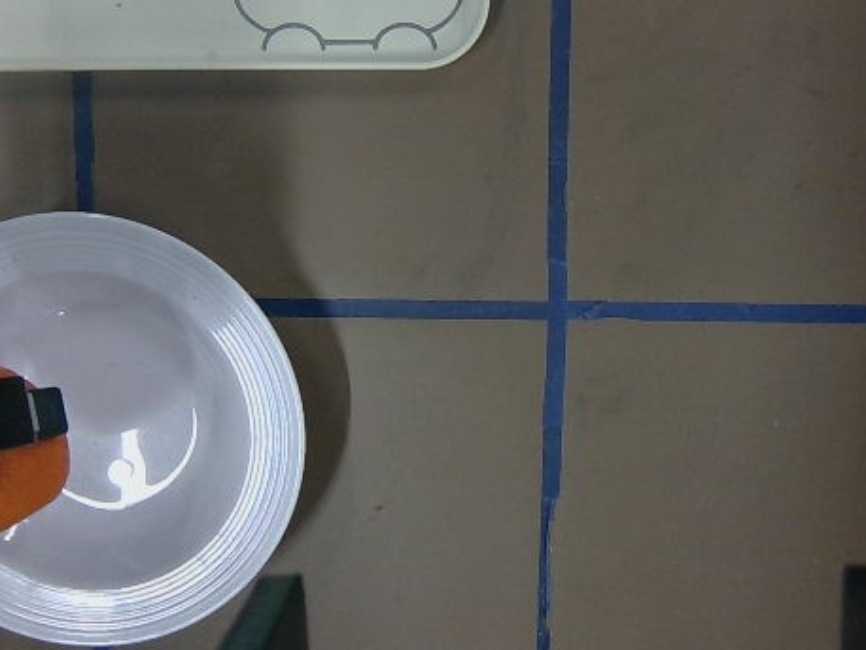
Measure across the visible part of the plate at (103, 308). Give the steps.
Real span ≈ 22.6 cm
Edge pixels: (99, 216), (99, 645)
Span in the image = 645 - 216 = 429 px
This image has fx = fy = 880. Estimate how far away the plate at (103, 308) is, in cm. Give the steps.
Depth = focal length × real span / span in the image = 880 × 22.6 / 429 = 46.4 cm
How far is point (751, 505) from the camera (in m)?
0.479
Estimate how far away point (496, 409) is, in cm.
47.2
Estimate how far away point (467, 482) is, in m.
0.477
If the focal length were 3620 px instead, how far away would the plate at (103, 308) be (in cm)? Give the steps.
Depth = focal length × real span / span in the image = 3620 × 22.6 / 429 = 190.7 cm
